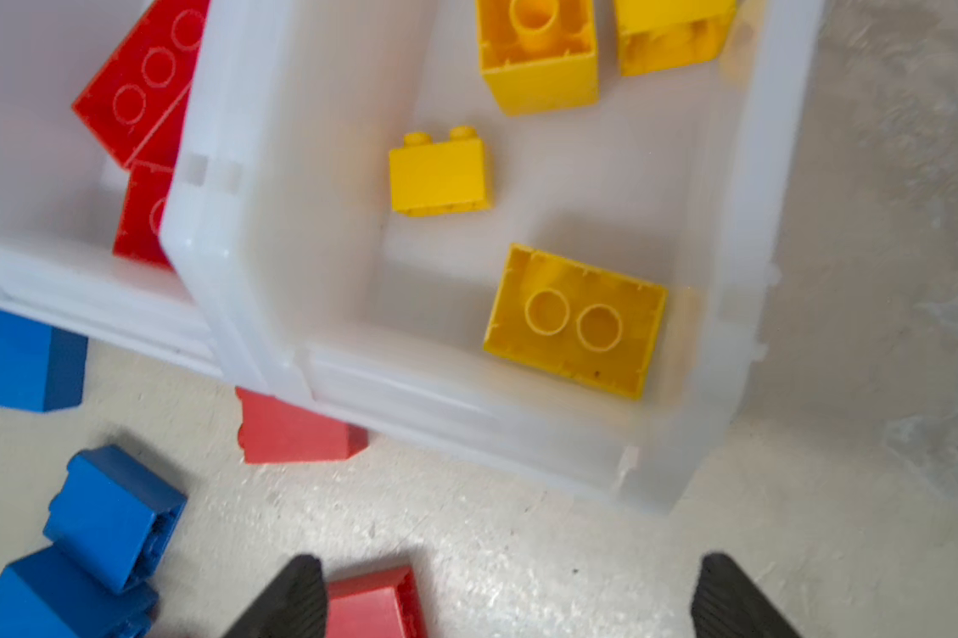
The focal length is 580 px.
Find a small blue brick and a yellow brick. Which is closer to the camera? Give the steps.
Small blue brick: pixel (114, 512), depth ~ 20.7 cm
Yellow brick: pixel (573, 316), depth ~ 17.1 cm
Compare the depths: 17.1 < 20.7
Answer: yellow brick
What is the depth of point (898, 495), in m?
0.173
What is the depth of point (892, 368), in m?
0.174
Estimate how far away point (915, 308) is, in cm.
17.4
